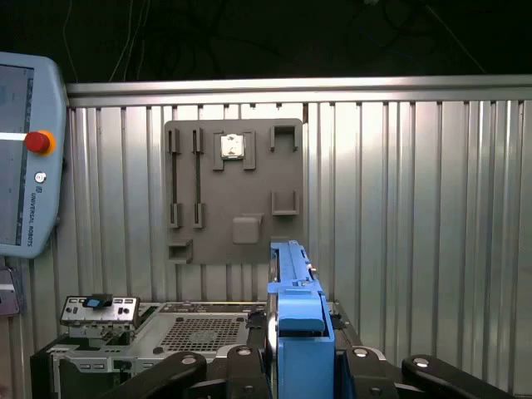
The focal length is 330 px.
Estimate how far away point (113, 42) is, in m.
1.33
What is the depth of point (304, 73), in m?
1.30
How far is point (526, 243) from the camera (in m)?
0.49
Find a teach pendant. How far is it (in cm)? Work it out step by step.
Pixel: (24, 158)
Edges: (34, 56), (34, 257)
Span in pixels = 257 - 56 = 201 px
True span ~ 29.2 cm
Distance = focal length * true span / span in pixels = 330 * 29.2 / 201 = 47.9 cm
